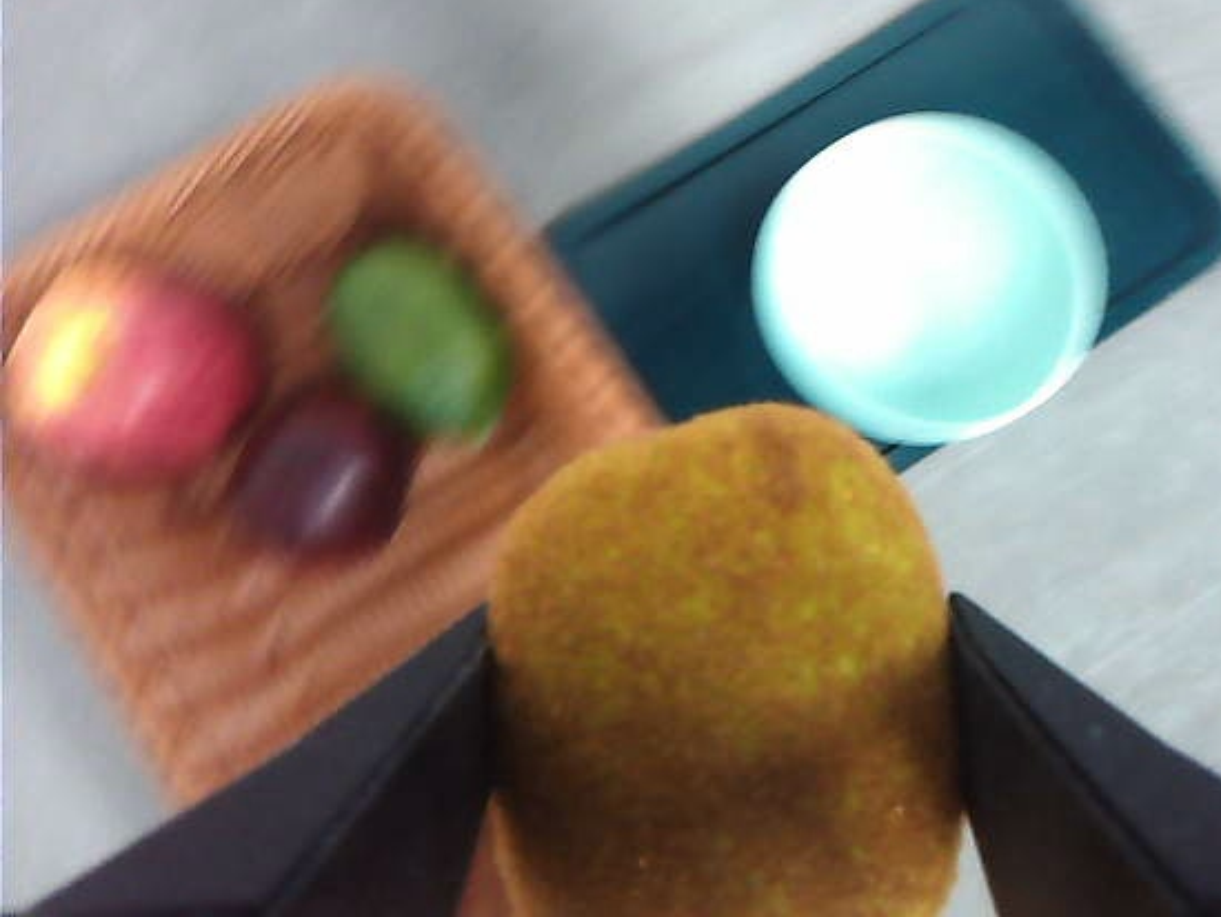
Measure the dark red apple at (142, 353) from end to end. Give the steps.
Actual span ~ 7.2 cm
Endpoints: (86, 468), (179, 281)
Span in pixels = sqrt((179 - 86)**2 + (468 - 281)**2) = 209 px
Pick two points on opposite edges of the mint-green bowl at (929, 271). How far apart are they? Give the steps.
Actual span ~ 12.2 cm
Endpoints: (855, 131), (1002, 424)
Span in pixels = sqrt((1002 - 855)**2 + (424 - 131)**2) = 328 px
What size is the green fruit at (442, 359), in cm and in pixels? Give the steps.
Actual span ~ 7.6 cm
Endpoints: (347, 264), (498, 415)
Span in pixels = sqrt((498 - 347)**2 + (415 - 264)**2) = 214 px
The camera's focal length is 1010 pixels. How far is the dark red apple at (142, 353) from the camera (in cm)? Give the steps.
Depth = focal length * actual span / span in pixels = 1010 * 7.2 / 209 = 34.8 cm
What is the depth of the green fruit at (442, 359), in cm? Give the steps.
Depth = focal length * actual span / span in pixels = 1010 * 7.6 / 214 = 35.9 cm
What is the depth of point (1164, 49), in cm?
45.1
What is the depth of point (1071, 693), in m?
0.096
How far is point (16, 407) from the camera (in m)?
0.339
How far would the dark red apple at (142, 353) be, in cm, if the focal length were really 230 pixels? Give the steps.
Depth = focal length * actual span / span in pixels = 230 * 7.2 / 209 = 7.9 cm
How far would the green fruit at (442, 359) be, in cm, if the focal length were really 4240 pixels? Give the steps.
Depth = focal length * actual span / span in pixels = 4240 * 7.6 / 214 = 150.6 cm
